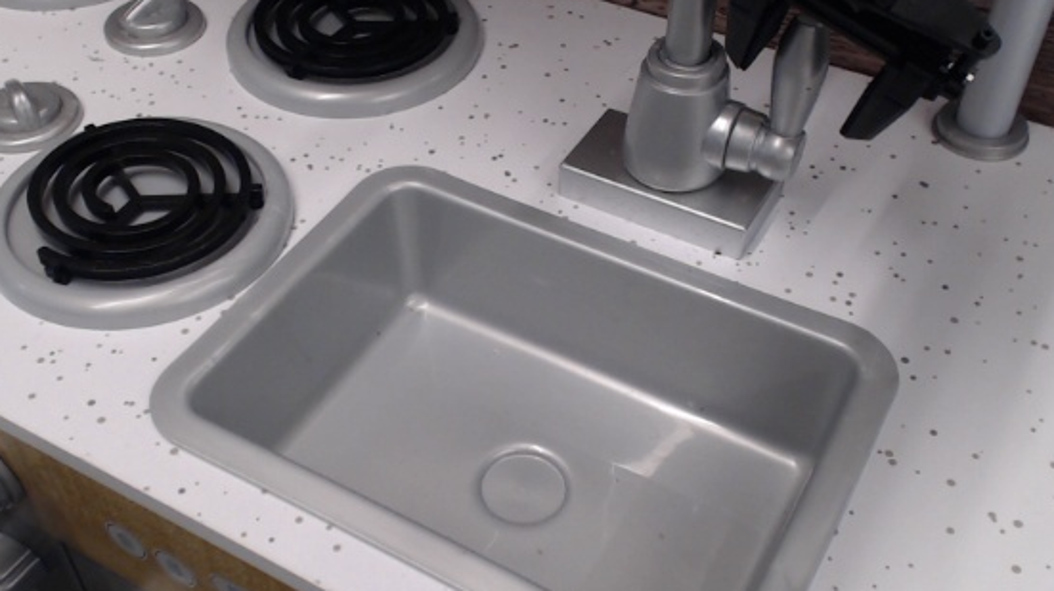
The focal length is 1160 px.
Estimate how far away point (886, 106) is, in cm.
43.1
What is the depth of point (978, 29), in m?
0.402
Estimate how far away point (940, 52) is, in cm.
41.0
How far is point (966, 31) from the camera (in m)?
0.401
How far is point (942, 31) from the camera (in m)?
0.400
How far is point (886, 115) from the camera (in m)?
0.435
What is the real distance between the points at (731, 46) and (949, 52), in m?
0.085
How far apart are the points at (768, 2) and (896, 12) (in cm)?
5.4
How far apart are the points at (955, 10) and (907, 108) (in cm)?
3.8
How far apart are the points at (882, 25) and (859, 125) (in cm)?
4.2
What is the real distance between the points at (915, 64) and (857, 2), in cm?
3.1
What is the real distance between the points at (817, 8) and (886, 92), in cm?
4.0
